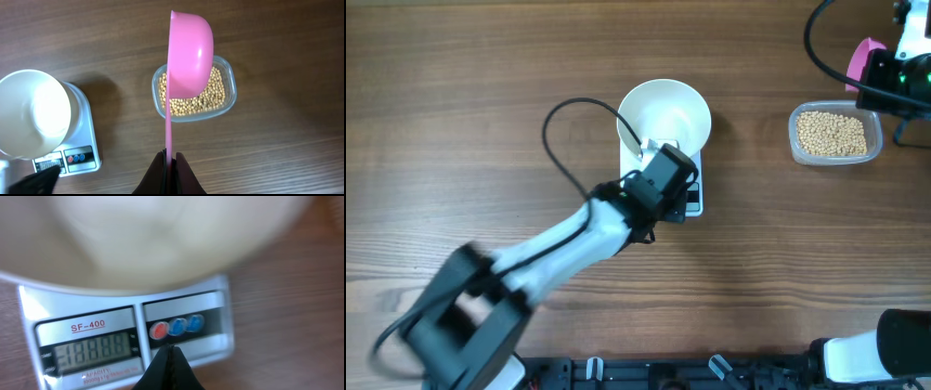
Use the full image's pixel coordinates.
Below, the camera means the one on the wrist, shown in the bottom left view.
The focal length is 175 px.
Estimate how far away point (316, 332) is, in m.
0.194
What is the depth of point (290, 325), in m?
0.186
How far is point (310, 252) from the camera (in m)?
0.198
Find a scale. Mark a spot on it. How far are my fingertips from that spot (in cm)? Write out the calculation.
Where the fingertips would meet: at (170, 355), depth ~ 9.5 cm
Scale: at (215, 285), depth ~ 14.6 cm
Ahead = object depth - fingertip depth = 14.6 - 9.5 = 5.1 cm
Right of the fingertips ~ 3.7 cm
Down from the fingertips ~ -4.1 cm
Straight-line distance = sqrt(ahead**2 + right**2 + down**2) = sqrt(5.1**2 + 3.7**2 + (-4.1)**2) = 7.5 cm
